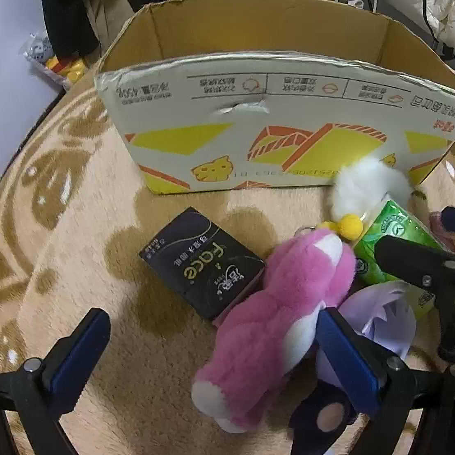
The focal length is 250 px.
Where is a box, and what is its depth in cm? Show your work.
Location: (208, 267)
Edge pixels: (176, 291), (229, 234)
Span in the image = sqrt((229 - 176)^2 + (291 - 234)^2) = 78 px
True span ≈ 4.5 cm
Depth = focal length * true span / span in the image = 250 * 4.5 / 78 = 14.4 cm
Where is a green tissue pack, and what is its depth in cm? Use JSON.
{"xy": [393, 219], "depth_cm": 11.6}
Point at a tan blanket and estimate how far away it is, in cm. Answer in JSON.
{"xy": [72, 213], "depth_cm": 19.3}
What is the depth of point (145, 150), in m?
0.143
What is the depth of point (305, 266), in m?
0.104
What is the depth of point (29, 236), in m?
0.203
